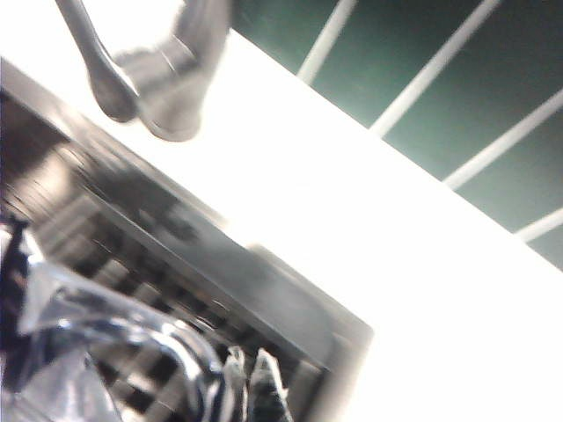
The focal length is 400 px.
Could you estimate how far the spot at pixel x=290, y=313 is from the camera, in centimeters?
28.3 centimeters
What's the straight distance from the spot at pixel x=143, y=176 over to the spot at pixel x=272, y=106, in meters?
0.129 meters
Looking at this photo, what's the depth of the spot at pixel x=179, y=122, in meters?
0.307 meters
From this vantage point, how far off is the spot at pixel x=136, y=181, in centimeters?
28.7 centimeters
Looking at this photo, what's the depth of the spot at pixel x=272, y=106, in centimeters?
35.4 centimeters
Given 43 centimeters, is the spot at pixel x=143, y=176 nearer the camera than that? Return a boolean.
true
